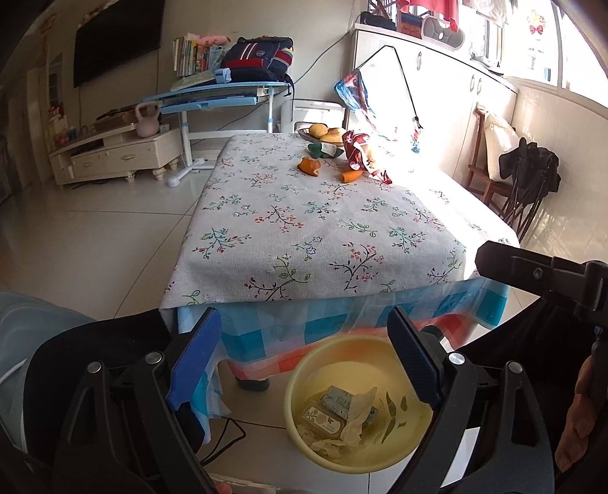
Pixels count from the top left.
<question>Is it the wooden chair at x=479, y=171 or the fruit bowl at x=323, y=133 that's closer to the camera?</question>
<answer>the fruit bowl</answer>
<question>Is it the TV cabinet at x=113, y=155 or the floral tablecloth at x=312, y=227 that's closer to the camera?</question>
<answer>the floral tablecloth</answer>
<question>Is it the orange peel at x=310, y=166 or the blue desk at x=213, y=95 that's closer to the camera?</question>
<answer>the orange peel</answer>
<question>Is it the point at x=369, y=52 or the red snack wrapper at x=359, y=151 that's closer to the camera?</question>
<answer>the red snack wrapper at x=359, y=151</answer>
